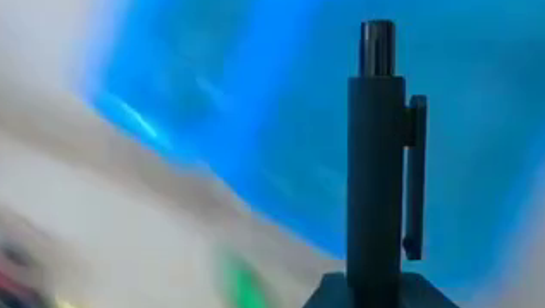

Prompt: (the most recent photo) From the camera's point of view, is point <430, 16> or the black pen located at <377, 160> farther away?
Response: point <430, 16>

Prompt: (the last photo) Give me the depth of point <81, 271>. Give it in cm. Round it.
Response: 37 centimetres

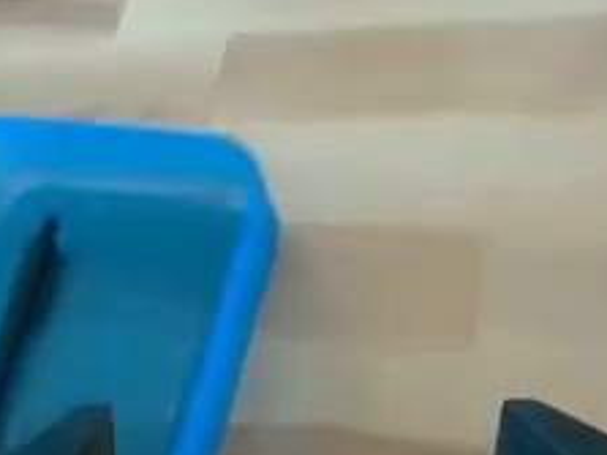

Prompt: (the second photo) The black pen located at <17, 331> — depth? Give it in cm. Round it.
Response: 33 centimetres

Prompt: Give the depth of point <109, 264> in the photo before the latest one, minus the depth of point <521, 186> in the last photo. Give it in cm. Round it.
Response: 5 centimetres

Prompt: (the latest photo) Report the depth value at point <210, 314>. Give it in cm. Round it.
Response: 32 centimetres

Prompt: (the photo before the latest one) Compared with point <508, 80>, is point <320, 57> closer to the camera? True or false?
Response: false

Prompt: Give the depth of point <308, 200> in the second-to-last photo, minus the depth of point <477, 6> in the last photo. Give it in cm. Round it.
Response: -7 centimetres

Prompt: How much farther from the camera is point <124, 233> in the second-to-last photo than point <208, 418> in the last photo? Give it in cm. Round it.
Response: 8 centimetres

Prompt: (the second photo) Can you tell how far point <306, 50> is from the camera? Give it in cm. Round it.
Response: 36 centimetres

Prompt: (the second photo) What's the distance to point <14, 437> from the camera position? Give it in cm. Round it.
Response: 32 centimetres

